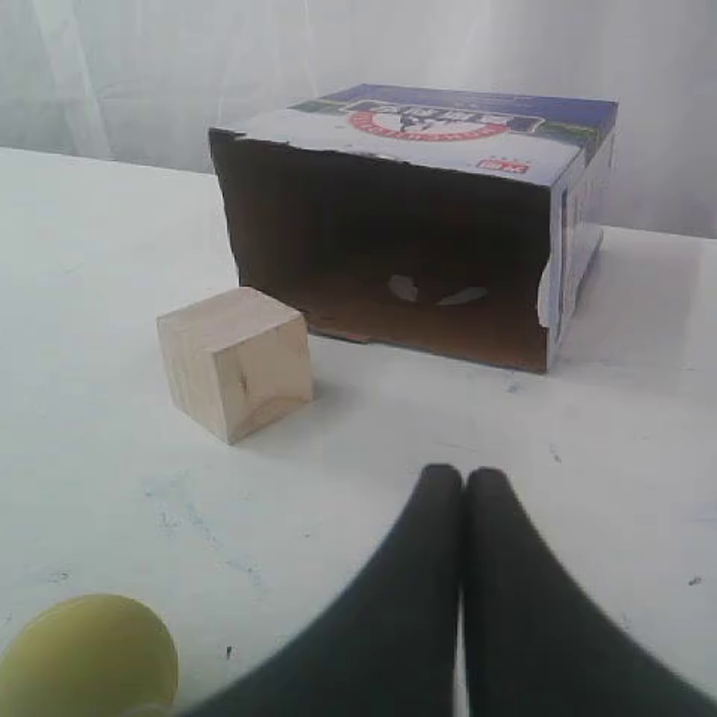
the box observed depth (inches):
27.3
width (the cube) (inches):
3.6
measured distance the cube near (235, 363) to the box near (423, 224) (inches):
12.7
